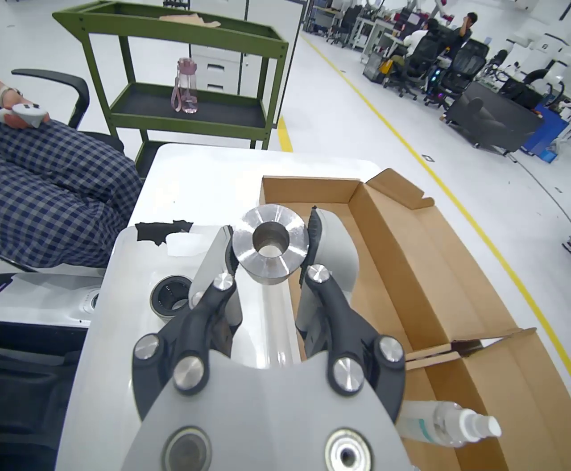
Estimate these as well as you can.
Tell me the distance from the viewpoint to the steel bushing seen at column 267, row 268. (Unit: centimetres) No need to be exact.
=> approximately 11cm
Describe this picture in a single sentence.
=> A two-fingered gripper holds a shiny ring-shaped metal part above a white table and an open box, with a seated person, a cart and office chairs in the large room beyond.
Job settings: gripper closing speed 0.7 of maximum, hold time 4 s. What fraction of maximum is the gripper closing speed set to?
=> The gripper closing speed is set to 0.7 of maximum.
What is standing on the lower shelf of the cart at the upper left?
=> A pink drinking bottle
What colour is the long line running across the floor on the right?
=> The line on the floor is yellow.
